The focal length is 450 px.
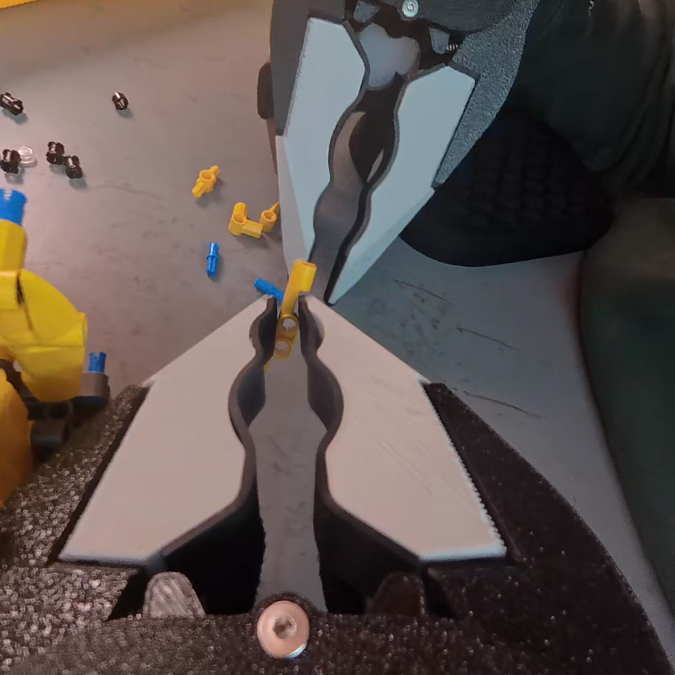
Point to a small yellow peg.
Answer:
[291,310]

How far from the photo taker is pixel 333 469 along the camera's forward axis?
0.08m

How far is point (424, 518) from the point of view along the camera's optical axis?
2.77 inches

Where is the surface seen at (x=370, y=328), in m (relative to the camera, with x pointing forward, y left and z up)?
(0.221, -0.014, 0.004)

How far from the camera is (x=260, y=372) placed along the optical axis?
102 millimetres

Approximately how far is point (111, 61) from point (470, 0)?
0.20 m

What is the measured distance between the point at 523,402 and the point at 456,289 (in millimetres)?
70

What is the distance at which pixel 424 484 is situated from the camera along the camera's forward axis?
76mm

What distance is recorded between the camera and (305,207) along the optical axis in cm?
18.1

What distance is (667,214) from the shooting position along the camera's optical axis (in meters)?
0.30

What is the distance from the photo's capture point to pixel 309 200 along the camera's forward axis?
0.594ft

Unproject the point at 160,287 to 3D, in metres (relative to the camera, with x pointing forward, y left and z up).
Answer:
(0.188, 0.078, 0.021)

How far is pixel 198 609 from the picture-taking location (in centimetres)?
5.5

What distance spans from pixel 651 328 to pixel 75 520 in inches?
10.42
